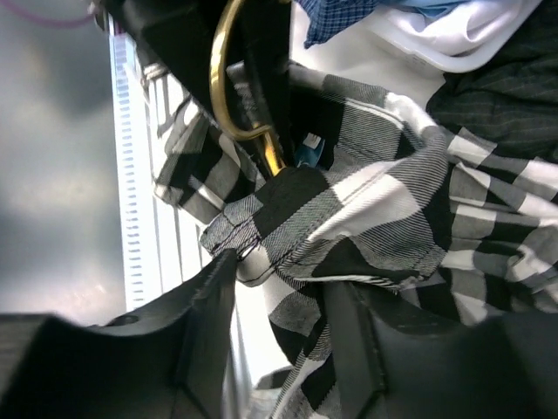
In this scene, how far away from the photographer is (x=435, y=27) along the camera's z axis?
30.6 cm

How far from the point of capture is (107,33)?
1.684 ft

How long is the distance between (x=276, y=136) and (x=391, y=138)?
0.188 feet

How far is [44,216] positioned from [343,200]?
20.87 inches

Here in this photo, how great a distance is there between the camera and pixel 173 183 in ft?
0.694

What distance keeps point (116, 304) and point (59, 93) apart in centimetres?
33.2

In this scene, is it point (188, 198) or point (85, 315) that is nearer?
point (188, 198)

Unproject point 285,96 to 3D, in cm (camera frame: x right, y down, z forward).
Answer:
(0.1, -5.2, 15.1)

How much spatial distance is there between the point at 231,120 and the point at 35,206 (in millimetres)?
501

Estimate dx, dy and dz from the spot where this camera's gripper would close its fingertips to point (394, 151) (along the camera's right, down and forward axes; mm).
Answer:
(58, -50, 21)

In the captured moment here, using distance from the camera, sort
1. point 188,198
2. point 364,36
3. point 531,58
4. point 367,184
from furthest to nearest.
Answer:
point 364,36 > point 531,58 > point 188,198 > point 367,184

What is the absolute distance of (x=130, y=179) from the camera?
483 mm

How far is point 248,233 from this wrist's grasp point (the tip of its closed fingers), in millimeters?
17

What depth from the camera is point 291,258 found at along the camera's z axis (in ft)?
0.438

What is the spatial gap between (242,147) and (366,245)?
74 millimetres

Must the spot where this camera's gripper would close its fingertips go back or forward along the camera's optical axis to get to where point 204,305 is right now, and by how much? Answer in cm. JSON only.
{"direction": "back", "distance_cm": 5.9}

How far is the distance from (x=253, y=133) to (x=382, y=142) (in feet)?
0.219

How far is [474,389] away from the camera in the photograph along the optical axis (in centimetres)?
4.0

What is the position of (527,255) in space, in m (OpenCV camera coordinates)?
(0.264, 0.045, 0.364)

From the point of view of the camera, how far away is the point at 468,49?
1.017ft

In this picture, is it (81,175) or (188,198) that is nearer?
(188,198)

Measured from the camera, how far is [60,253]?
490 mm

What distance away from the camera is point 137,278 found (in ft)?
1.530

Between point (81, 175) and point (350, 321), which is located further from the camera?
point (81, 175)

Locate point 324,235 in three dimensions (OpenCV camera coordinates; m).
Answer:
(0.016, 0.008, 0.129)

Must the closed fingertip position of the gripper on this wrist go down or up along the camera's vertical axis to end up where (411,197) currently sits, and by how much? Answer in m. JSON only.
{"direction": "up", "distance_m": 0.025}

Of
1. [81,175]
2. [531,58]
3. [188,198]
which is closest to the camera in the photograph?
[188,198]
